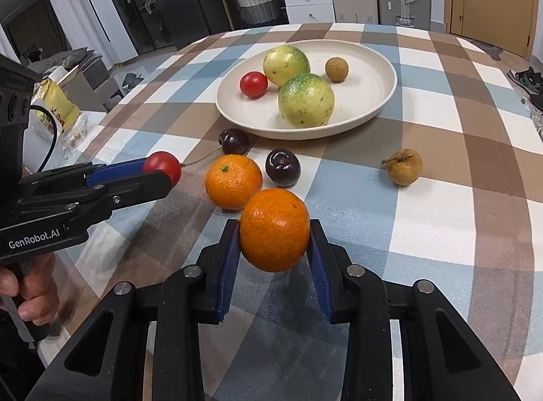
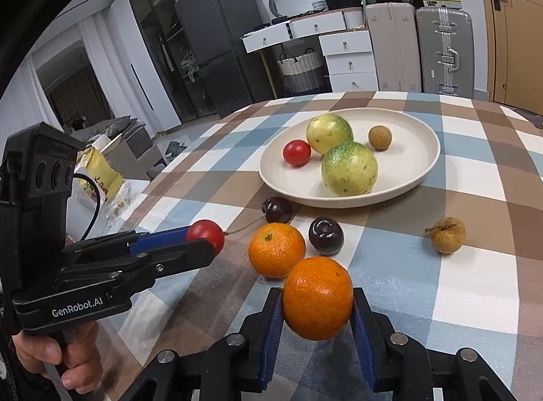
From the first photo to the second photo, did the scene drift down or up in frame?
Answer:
down
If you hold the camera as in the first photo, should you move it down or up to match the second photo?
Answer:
up
